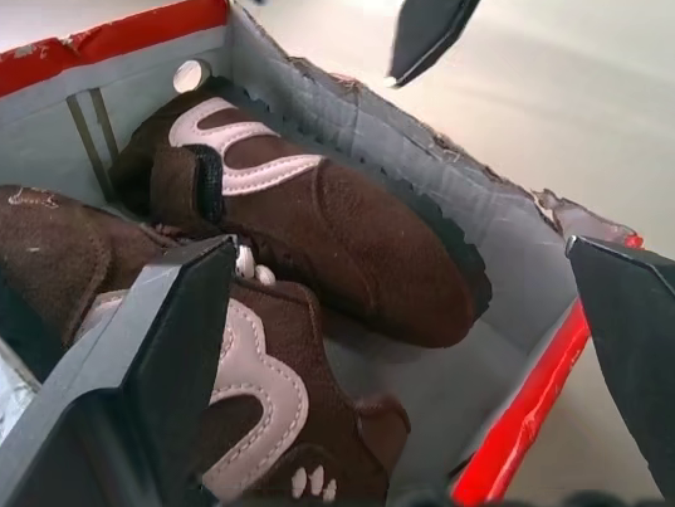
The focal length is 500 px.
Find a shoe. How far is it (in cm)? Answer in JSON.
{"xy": [378, 253], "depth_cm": 15.0}
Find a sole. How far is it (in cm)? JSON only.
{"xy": [13, 318], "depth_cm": 12.9}
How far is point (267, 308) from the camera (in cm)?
13.8
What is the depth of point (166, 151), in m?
0.175
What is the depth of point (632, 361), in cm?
8.0
